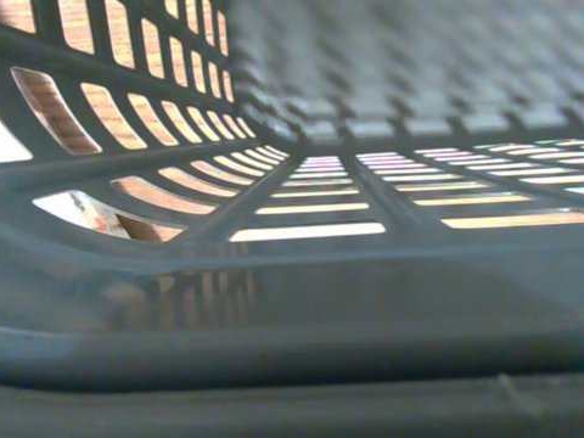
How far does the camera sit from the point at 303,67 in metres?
0.267

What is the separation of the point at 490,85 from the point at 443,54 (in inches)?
1.48

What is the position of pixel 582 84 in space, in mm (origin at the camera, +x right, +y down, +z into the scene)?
(188, -87, 255)

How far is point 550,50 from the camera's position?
254mm

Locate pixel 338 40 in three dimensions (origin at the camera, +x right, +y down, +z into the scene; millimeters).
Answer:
(31, -119, 263)

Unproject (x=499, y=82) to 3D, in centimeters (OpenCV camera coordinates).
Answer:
(13.6, -9.0, 25.9)

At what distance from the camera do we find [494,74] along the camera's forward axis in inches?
10.17

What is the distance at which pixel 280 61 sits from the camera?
10.50 inches

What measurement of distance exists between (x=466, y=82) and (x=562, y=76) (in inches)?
2.40

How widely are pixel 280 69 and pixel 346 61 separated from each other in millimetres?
44

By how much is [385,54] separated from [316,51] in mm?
45

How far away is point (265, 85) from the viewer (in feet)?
0.884

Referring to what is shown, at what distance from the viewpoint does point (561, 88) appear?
0.256 meters

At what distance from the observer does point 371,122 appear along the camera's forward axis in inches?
10.55

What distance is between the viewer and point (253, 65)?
0.268 meters

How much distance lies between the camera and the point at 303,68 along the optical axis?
0.875 ft

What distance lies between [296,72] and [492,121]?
134mm
